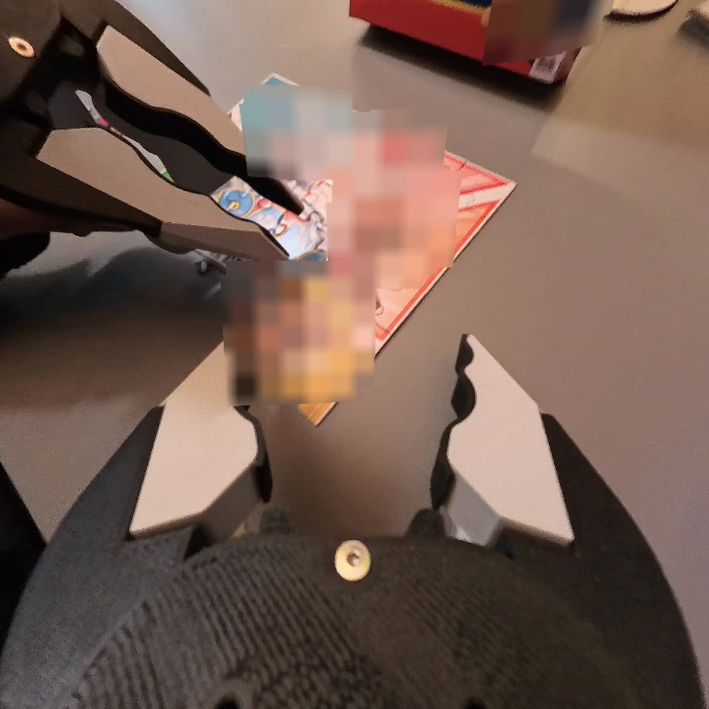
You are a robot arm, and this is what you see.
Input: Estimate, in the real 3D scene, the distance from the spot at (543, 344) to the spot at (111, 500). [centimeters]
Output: 18.6 centimeters.
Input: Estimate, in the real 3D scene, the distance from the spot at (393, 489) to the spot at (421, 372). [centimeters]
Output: 6.2 centimeters.
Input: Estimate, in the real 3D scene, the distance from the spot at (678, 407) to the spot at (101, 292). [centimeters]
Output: 34.8 centimeters.
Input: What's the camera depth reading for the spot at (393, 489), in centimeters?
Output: 14.8 centimeters.
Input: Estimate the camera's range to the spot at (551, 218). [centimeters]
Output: 18.5 centimeters.
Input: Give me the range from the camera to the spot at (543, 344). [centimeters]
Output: 16.2 centimeters.
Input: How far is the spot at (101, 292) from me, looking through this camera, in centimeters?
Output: 20.9 centimeters.
